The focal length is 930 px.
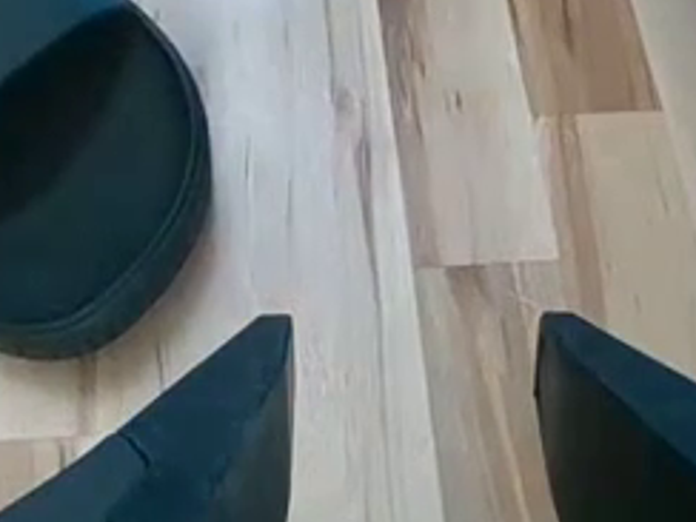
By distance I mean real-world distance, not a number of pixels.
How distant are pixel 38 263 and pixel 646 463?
195 millimetres

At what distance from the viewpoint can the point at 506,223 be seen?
11.02 inches

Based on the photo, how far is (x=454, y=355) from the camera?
261 millimetres

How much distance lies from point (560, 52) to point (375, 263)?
0.10m

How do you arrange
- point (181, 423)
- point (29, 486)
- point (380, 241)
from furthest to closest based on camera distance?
point (380, 241)
point (29, 486)
point (181, 423)

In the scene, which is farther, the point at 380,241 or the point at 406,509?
the point at 380,241

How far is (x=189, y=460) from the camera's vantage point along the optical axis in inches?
2.80

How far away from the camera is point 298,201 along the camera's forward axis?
278mm

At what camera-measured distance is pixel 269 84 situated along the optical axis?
0.29 metres

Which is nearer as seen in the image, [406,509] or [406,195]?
[406,509]

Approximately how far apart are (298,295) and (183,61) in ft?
0.25

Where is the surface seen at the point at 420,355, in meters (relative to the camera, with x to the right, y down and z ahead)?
(0.020, 0.026, 0.261)

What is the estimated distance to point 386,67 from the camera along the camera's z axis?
0.986 feet

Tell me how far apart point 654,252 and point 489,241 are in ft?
0.17

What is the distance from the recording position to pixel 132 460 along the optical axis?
0.07 meters

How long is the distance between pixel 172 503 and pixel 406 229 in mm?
215

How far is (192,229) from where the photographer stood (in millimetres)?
253

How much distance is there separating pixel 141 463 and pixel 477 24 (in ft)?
0.87

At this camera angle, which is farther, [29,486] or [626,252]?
[626,252]

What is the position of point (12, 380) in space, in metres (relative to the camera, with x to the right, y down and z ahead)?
(-0.090, 0.032, 0.250)

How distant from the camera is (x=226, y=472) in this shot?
0.228 ft

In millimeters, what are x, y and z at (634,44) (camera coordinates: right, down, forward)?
(97, -74, 311)

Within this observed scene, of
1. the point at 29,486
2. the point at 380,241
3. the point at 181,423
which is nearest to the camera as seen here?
the point at 181,423
